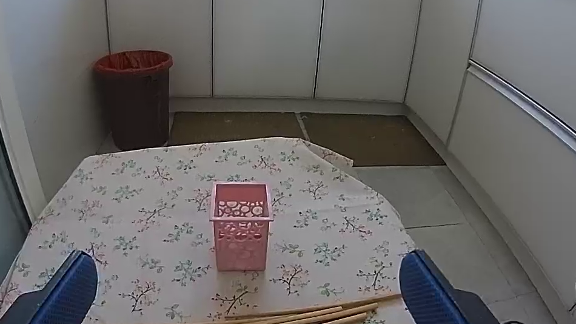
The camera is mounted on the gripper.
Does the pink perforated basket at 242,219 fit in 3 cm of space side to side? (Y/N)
N.
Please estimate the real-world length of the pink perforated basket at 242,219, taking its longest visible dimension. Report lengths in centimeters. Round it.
12 cm.
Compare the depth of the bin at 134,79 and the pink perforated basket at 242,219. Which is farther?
The bin.
